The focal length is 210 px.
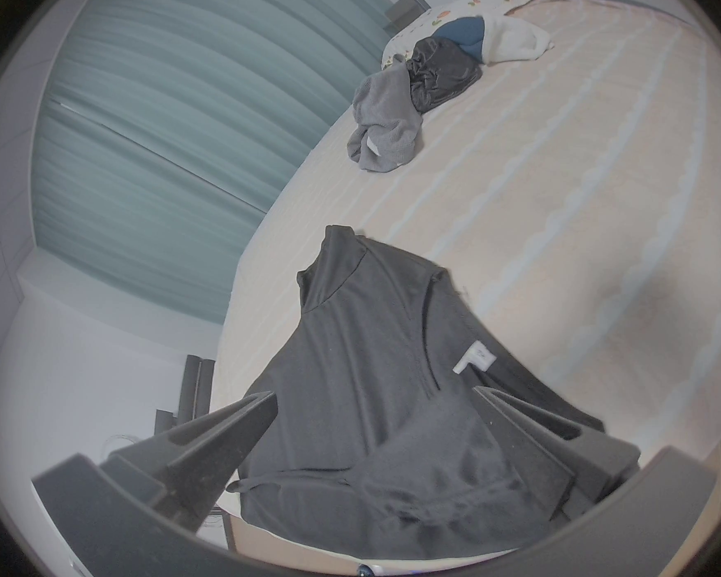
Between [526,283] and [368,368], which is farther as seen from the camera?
[368,368]

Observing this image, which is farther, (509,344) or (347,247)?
(347,247)

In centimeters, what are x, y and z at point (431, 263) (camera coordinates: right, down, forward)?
(7.3, -2.6, 21.3)

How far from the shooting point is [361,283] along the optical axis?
0.926ft

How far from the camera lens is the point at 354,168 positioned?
0.472m

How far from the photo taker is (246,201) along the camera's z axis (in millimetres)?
1427

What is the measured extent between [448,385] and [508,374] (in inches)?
1.91

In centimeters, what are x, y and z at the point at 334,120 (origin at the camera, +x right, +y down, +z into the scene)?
(-17.3, -108.4, 116.2)

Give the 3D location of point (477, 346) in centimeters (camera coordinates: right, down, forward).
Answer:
(9.2, 4.6, 15.3)

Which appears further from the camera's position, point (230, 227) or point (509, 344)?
point (230, 227)

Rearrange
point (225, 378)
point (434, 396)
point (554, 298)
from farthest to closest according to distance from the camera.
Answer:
point (225, 378), point (434, 396), point (554, 298)

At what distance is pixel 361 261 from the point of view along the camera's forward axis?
0.299 metres

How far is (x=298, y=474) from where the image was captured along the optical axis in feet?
0.781

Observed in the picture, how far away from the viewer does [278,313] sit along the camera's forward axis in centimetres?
47.9

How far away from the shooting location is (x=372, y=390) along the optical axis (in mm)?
209

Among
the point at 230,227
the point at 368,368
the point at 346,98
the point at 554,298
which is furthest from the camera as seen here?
the point at 230,227

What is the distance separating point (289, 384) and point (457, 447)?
0.277 m

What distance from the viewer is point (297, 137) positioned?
3.907 feet

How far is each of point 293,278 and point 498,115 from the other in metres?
0.490

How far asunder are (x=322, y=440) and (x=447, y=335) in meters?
0.202

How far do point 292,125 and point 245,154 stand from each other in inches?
14.40

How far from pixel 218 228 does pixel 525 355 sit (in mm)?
1963

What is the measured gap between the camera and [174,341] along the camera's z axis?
1882 millimetres
